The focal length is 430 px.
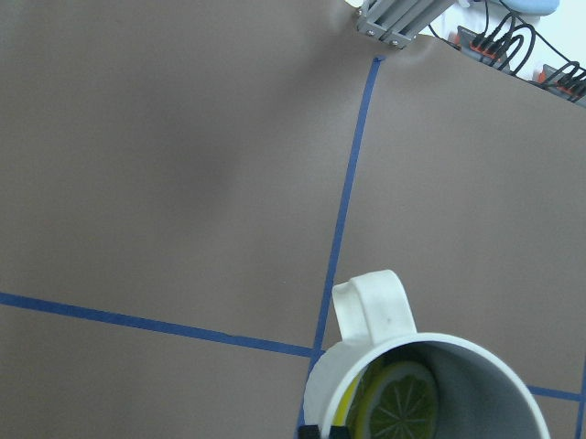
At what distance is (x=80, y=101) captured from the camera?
1.333ft

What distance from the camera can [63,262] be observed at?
15.45 inches

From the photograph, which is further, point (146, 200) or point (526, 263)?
point (526, 263)

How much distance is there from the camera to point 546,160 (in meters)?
0.578

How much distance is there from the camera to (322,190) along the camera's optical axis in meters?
0.475

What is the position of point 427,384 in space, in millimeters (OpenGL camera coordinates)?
(70, -85, -223)

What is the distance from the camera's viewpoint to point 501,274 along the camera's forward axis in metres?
0.541

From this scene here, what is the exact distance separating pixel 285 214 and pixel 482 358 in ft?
0.956

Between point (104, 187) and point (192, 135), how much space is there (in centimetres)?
9.9

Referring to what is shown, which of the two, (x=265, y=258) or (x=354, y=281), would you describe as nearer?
(x=354, y=281)

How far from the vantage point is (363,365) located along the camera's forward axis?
0.176 m

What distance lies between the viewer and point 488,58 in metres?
0.639

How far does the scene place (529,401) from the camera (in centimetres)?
19.1

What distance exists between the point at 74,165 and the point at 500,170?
499mm

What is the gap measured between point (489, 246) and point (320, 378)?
0.417m

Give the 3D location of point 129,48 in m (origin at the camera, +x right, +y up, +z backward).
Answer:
(-0.163, 0.173, -0.423)

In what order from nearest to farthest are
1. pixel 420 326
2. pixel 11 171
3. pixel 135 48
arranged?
pixel 11 171 → pixel 135 48 → pixel 420 326

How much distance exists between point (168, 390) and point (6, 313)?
16.1cm

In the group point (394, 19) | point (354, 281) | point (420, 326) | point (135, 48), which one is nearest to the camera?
point (354, 281)

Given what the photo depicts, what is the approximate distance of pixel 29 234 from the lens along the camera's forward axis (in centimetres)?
38.6

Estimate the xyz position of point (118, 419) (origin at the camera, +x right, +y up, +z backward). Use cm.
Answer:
(-16.3, -18.4, -39.6)

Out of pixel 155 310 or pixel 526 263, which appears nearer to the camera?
pixel 155 310

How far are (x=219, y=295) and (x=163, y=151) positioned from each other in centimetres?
15.6
